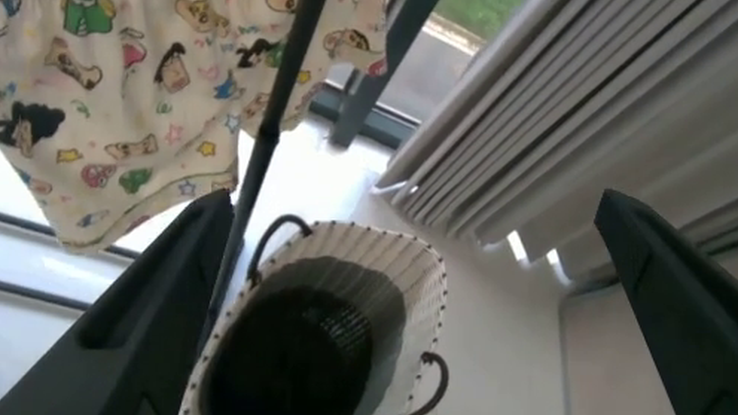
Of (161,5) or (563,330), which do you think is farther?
(563,330)

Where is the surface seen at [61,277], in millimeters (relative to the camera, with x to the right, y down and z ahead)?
(-624, 142, 970)

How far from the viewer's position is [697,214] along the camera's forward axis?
1310 mm

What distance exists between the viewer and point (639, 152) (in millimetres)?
1213

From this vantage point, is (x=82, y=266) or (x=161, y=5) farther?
(x=82, y=266)

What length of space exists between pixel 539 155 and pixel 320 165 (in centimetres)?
58.5

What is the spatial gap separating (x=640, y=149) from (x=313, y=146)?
857mm

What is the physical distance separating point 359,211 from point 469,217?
1.193ft

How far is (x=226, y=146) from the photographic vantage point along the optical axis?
697 mm

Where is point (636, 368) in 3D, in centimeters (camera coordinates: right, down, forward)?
(77.8, 46.8, 137.2)

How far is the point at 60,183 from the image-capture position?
56.4 cm

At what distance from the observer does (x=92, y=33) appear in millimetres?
485

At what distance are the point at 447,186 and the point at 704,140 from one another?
0.65 metres

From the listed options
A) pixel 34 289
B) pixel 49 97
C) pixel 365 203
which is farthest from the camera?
pixel 365 203

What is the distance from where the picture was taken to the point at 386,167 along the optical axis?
1.45m

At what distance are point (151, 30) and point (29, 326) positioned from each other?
717 millimetres

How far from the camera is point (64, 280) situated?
38.20 inches

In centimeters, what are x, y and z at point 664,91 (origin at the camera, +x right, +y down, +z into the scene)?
(64.7, -25.5, 103.9)

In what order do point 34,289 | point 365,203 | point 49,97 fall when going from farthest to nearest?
point 365,203, point 34,289, point 49,97

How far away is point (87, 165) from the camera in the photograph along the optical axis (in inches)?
22.37

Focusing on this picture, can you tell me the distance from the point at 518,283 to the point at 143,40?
4.599 feet

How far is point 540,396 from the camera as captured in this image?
1.48 meters
